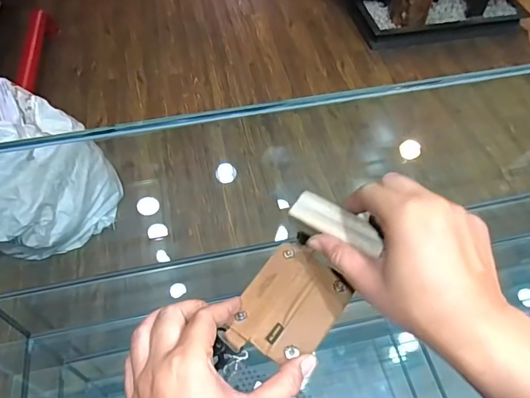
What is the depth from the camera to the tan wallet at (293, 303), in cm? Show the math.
Edge pixels: (305, 247), (233, 351)
Physical size across the line of sight ≈ 11.3 cm
Size in the image = sqrt((305 - 233)^2 + (351 - 247)^2) = 126 px
Focal length ≈ 440 px
Depth = focal length * physical size / size in the image = 440 * 11.3 / 126 = 39.5 cm
